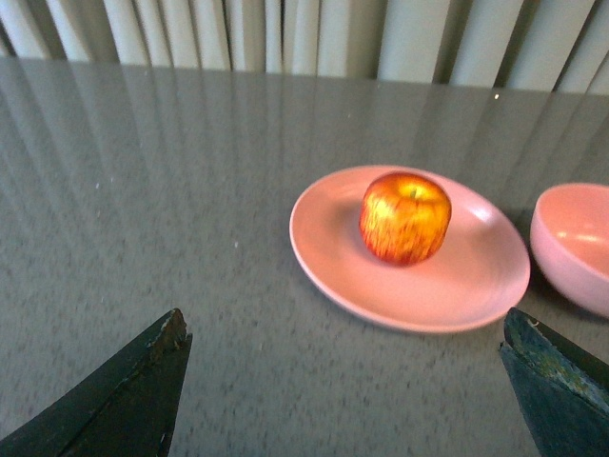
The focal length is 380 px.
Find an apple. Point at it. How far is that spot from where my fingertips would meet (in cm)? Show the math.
Where the fingertips would meet: pixel (337, 313), depth ≈ 10.2 cm
Apple: pixel (404, 216), depth ≈ 27.2 cm
Forward = object depth - fingertip depth = 27.2 - 10.2 = 17.0 cm
Right of the fingertips ≈ 6.3 cm
Down from the fingertips ≈ -3.4 cm
Total distance = √(forward² + right² + down²) = √(17.0² + 6.3² + (-3.4)²) = 18.4 cm
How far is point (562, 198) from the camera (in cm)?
33.2
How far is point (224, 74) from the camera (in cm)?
63.7
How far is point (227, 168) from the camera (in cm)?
42.3
